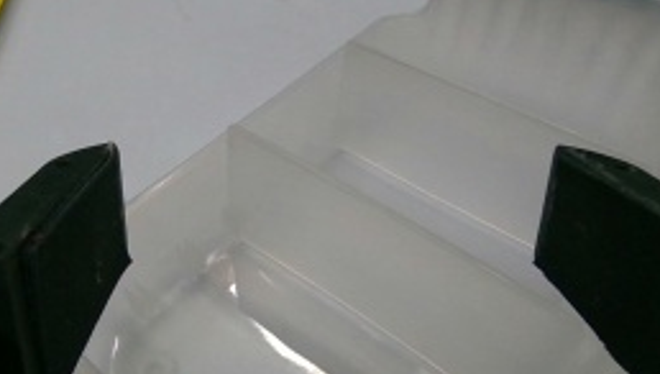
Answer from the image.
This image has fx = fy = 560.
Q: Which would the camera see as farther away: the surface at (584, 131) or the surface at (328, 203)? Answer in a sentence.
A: Checking the surface at (584, 131) against the surface at (328, 203), the farther from the camera turns out to be the surface at (584, 131).
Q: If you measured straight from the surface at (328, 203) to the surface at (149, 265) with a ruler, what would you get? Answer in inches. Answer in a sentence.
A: The distance from the surface at (328, 203) to the surface at (149, 265) is 2.7 inches.
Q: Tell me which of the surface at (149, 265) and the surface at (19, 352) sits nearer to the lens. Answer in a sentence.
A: Looking at the surface at (149, 265) and the surface at (19, 352), what sits nearer the lens is the surface at (19, 352).
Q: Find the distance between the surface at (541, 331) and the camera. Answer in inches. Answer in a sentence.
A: From where the picture was taken, the surface at (541, 331) is about 6.3 inches away.
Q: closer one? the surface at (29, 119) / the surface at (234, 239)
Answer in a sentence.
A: In the comparison between the surface at (29, 119) and the surface at (234, 239), the closer to the camera is the surface at (234, 239).
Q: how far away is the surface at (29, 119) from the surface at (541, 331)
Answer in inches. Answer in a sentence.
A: As the crow flies, the surface at (541, 331) to the surface at (29, 119) is 10.2 inches.
